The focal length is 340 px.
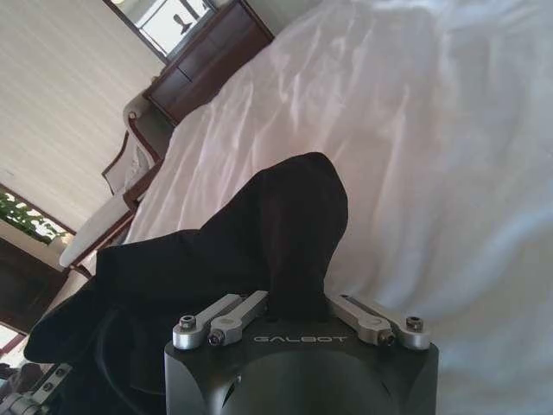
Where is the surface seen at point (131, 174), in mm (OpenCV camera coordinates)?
(-1313, -340, 3148)

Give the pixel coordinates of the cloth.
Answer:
(259, 229)

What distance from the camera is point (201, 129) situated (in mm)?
1201

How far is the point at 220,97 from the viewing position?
4.339 ft

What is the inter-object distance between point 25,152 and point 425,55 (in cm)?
427.9

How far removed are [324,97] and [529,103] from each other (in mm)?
331

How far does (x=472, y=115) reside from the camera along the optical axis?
0.314 metres

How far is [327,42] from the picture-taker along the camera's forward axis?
81.0 centimetres

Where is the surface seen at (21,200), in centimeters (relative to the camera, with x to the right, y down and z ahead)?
(-292.0, -12.4, 389.9)

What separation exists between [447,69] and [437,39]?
0.091 meters

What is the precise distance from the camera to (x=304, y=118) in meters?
0.576

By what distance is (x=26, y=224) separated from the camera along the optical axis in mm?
5008

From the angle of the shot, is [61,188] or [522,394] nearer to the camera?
[522,394]

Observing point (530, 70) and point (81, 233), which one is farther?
point (81, 233)

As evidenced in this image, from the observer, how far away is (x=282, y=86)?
0.805m

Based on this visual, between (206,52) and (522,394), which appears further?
(206,52)

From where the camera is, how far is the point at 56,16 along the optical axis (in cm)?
298.4

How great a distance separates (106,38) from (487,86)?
141.40 inches
